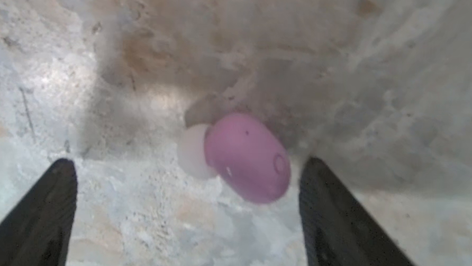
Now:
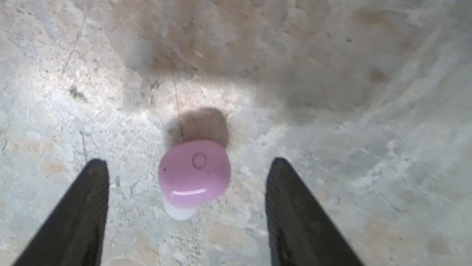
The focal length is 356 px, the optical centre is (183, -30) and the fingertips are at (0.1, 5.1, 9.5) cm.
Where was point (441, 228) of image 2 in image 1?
[457, 202]
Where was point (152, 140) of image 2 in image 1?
[101, 96]
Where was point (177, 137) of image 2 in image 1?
[129, 92]
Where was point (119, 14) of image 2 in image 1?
out of view
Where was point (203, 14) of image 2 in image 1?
out of view
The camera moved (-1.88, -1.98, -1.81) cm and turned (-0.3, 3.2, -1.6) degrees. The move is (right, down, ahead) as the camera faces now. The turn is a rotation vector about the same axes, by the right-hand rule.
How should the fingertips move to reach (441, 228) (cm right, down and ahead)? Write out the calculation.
Match in image 1: (457, 202)
Lens distortion: small, but non-square pixels can throw off triangulation
Estimated depth ≈ 11.6 cm
Right of the camera ≈ 8.5 cm
Down from the camera ≈ 7.8 cm
Offset = (right, down, depth) − fingertips = (8.5, 7.8, 11.6) − (0.1, 5.1, 9.5) = (8.4, 2.7, 2.1) cm
Is that point where the fingertips would close? no
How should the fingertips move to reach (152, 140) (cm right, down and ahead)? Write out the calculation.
Match in image 1: (101, 96)
Lens distortion: small
Without the rotation = (101, 96) rotated by (0.3, -3.2, 1.6) degrees = (76, 93)
Parallax in x = 76 − 152 = -76 px
Pixels from centre = 76 − 183 = -107 px
Depth = (focal length × move right − pixels from centre × move ahead) ÷ parallax = (356 × (-1.88) − (-107) × (-1.81)) ÷ (-76) = (-669.28 − 193.67) ÷ (-76) = -862.95 ÷ (-76) = 11.4 cm
Right of the camera ≈ -1.0 cm
Down from the camera ≈ 5.0 cm
Offset = (right, down, depth) − fingertips = (-1.0, 5.0, 11.4) − (0.1, 5.1, 9.5) = (-1.1, -0.1, 1.9) cm
Is that point where the fingertips would close? no
